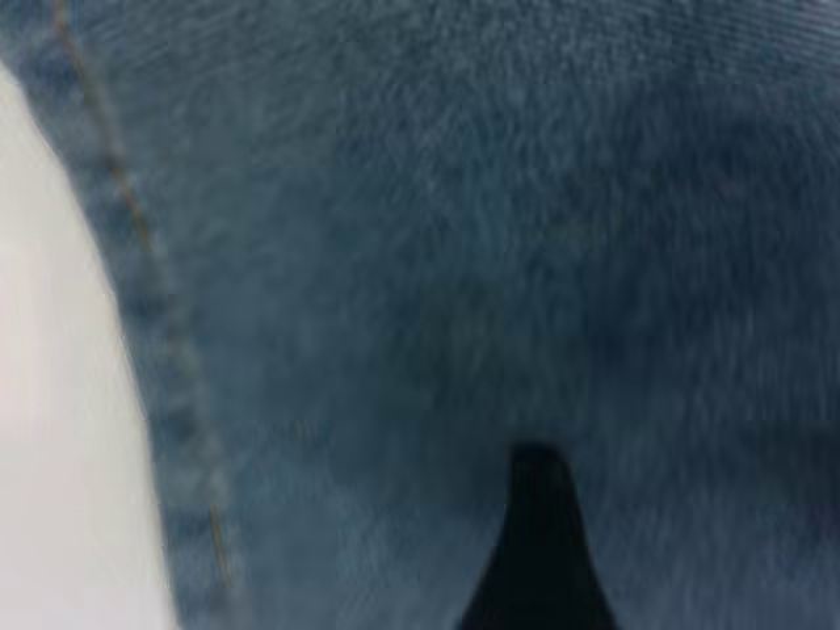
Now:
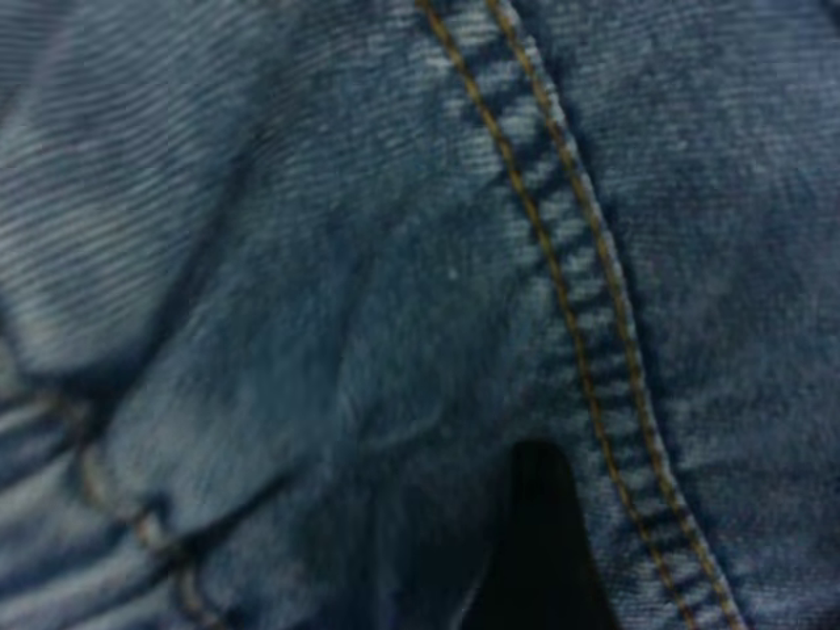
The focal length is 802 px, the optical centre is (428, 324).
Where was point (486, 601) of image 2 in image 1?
on the gripper
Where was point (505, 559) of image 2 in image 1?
on the gripper
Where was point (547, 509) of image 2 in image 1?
on the gripper
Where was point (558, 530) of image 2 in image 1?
on the gripper
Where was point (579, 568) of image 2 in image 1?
on the gripper
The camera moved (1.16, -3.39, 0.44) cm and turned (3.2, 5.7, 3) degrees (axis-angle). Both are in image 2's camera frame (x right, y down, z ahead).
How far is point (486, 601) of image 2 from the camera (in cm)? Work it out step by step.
Same point in image 1: it moves with the camera, so can't triangulate
Depth ≈ 8.4 cm
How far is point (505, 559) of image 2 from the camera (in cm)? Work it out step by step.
Same point in image 1: it moves with the camera, so can't triangulate
Depth ≈ 9.3 cm
